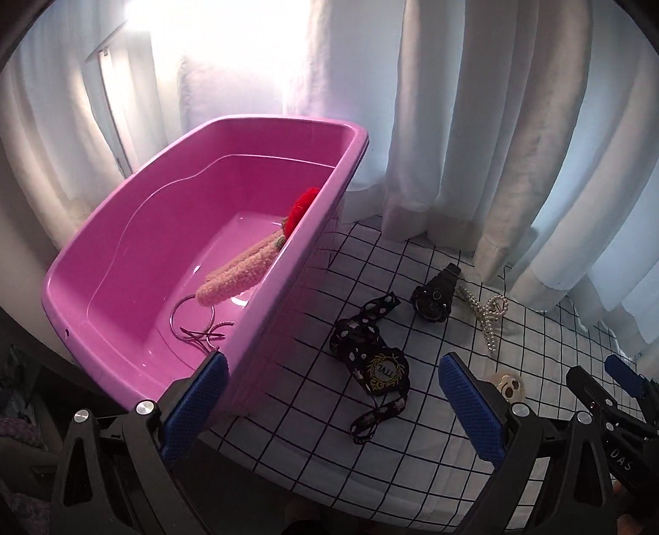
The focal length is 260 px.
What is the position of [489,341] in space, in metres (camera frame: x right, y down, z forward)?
(0.224, 0.101, 0.306)

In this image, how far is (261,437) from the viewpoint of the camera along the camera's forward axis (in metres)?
0.240

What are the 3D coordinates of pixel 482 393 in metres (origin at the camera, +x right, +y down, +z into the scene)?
(0.053, 0.043, 0.072)

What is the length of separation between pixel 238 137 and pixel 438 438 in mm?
495

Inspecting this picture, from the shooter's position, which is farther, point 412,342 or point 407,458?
point 412,342

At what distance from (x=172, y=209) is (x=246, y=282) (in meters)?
0.179

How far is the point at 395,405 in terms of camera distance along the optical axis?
25.4 cm

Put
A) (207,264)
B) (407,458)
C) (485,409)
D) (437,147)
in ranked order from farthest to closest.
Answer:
(207,264)
(437,147)
(407,458)
(485,409)

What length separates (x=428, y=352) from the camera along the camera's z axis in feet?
1.016

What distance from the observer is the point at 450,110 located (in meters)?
0.263

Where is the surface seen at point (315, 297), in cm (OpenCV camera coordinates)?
(-1.9, 4.1, 36.1)

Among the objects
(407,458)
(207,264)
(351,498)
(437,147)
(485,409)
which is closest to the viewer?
(485,409)

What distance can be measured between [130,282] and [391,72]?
42.7 centimetres

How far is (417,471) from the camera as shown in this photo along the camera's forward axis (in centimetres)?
21.5

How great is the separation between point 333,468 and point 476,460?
0.174 m

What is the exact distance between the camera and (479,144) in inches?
10.79

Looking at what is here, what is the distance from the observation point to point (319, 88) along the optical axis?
0.925 feet

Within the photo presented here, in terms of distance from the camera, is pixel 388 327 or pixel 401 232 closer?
pixel 388 327

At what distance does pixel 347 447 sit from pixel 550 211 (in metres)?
0.412

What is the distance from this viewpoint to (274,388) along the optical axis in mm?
280

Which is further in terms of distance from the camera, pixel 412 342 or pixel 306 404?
pixel 412 342

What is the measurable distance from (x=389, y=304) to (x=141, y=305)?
335 mm

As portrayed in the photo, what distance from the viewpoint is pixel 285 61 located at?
11.31 inches
